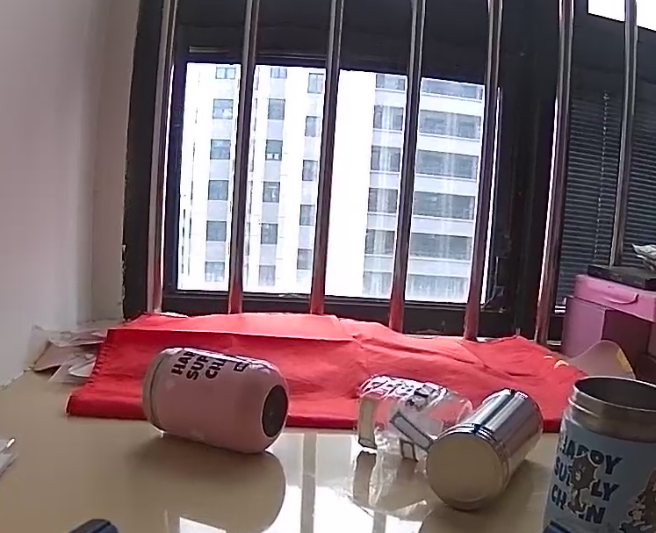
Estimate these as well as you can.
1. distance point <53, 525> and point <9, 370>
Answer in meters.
roughly 0.378 m
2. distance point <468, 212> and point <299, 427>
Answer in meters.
roughly 0.586 m
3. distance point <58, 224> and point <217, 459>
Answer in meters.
roughly 0.518 m
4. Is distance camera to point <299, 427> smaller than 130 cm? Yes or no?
yes
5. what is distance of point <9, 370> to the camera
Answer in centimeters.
roughly 70.8 cm
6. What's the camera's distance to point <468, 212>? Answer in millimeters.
roughly 1082 mm
